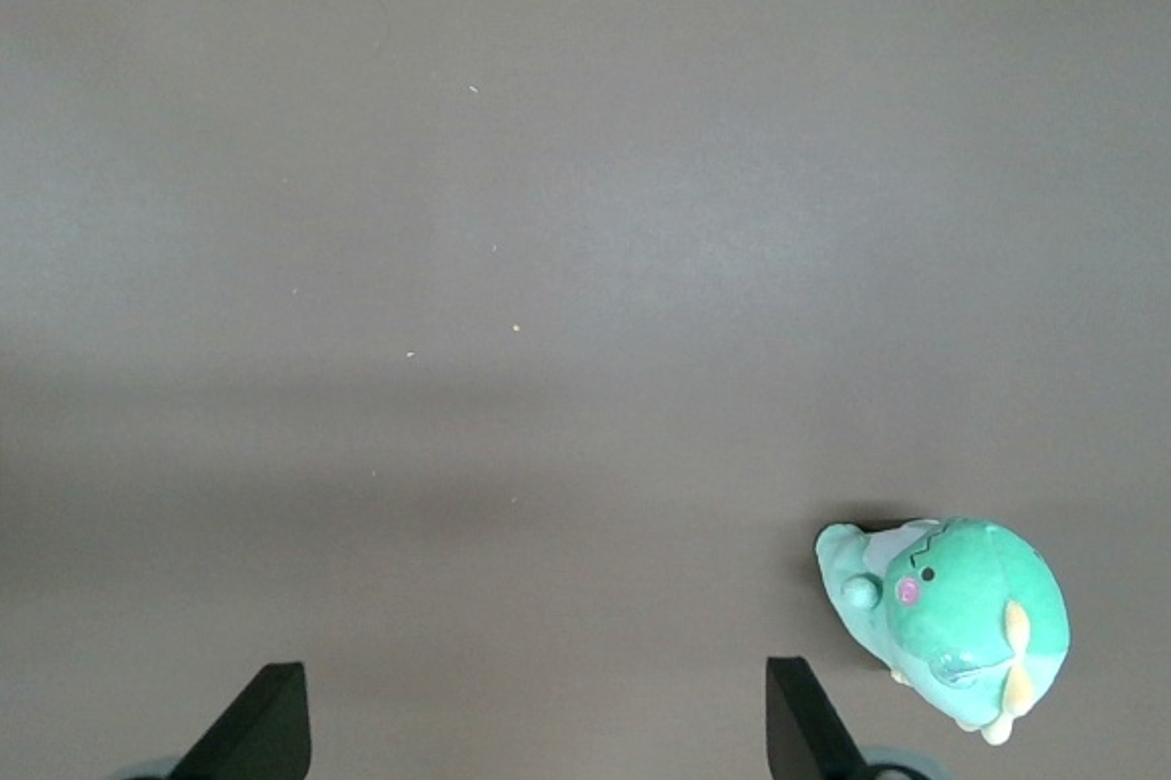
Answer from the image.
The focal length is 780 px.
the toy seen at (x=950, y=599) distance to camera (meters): 0.45
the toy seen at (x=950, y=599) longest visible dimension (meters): 0.18
